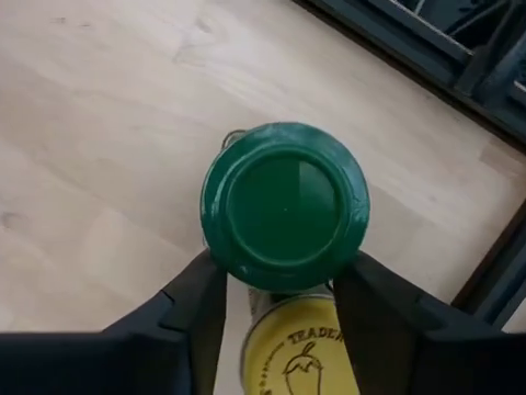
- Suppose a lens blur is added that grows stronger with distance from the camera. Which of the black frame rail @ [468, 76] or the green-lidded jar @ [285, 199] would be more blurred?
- the black frame rail
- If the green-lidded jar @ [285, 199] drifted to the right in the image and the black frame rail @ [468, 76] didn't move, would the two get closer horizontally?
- yes
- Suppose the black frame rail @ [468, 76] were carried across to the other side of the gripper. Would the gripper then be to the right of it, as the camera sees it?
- yes
